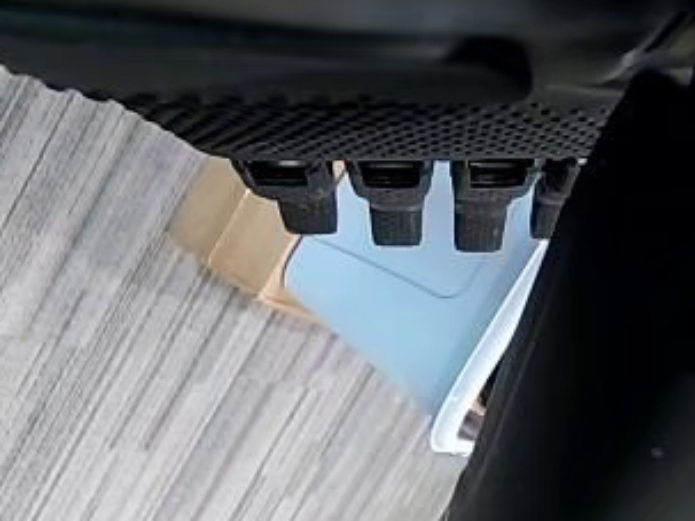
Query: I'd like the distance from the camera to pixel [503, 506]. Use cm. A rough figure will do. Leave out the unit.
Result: 6
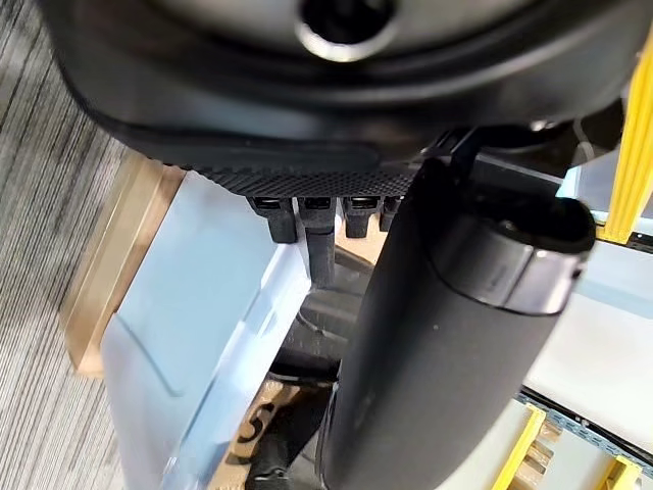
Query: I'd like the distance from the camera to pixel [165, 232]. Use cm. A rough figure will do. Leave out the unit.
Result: 40
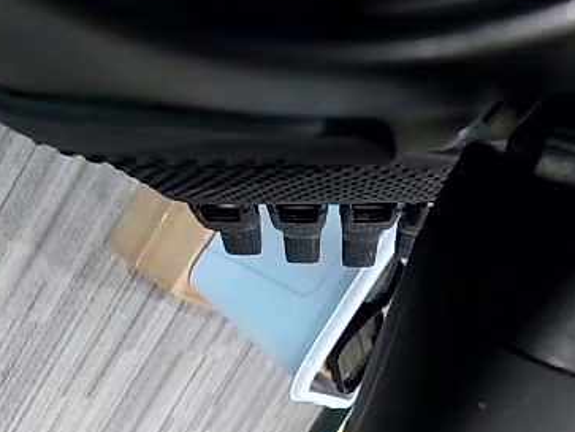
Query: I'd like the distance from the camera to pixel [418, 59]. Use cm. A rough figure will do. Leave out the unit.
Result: 5
